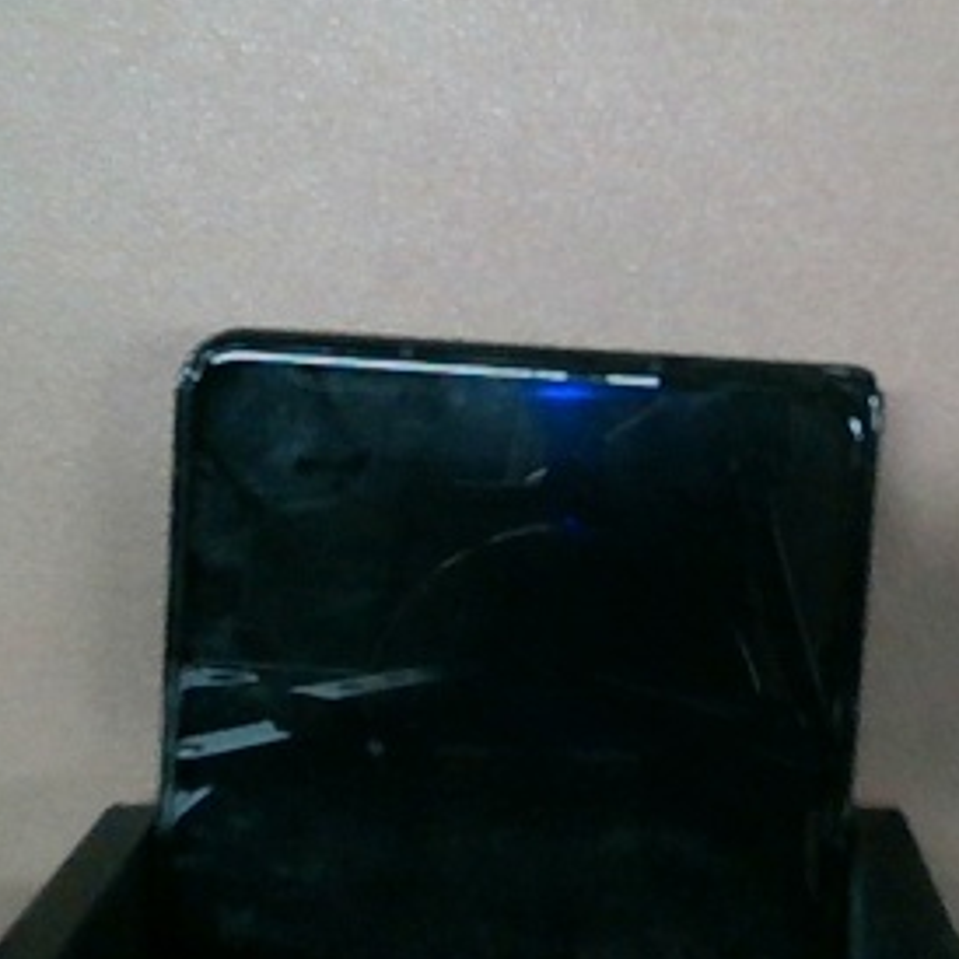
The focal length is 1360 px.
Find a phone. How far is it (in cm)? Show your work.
Position in the image: (519, 607)
Edges: (161, 764), (849, 798)
Size in the image = sqrt((849 - 161)^2 + (798 - 764)^2) = 689 px
Real size ≈ 7.2 cm
Depth = focal length * real size / size in the image = 1360 * 7.2 / 689 = 14.2 cm
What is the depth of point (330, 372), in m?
0.140
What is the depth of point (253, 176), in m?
0.151
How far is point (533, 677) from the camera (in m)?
0.139
